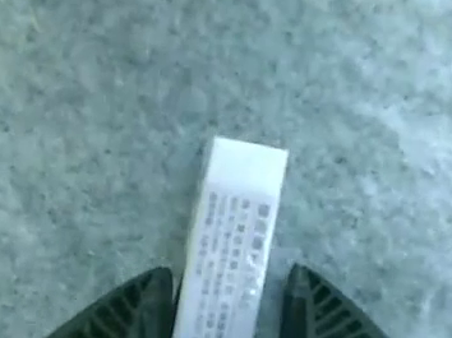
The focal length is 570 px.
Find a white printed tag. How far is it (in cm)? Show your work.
Pixel: (225, 293)
Opposite edges: (180, 291), (258, 305)
Apparent size = √((258 - 180)² + (305 - 291)²) = 79 px
Actual size ≈ 1.6 cm
Depth = focal length × actual size / apparent size = 570 × 1.6 / 79 = 11.5 cm
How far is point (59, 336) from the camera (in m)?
0.102
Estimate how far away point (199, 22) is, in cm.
13.2
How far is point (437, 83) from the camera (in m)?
0.121
